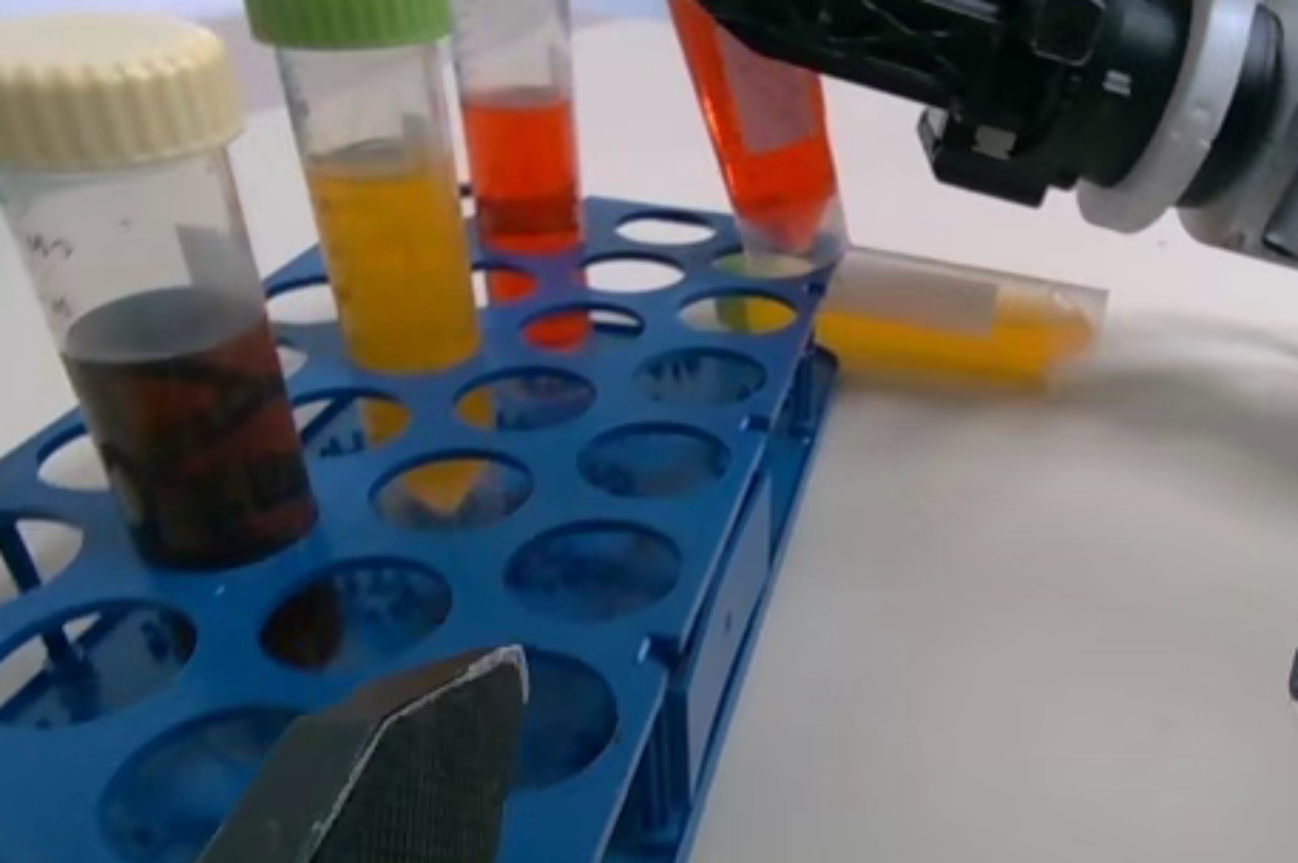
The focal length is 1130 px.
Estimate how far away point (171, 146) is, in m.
0.14
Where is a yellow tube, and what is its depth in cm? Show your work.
Location: (958, 339)
Edge pixels: (949, 383), (968, 268)
Span in the image = √((968 - 949)² + (383 - 268)²) = 117 px
Real span ≈ 3.6 cm
Depth = focal length · real span / span in the image = 1130 · 3.6 / 117 = 34.8 cm
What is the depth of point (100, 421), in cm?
16.5
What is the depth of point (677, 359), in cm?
24.9
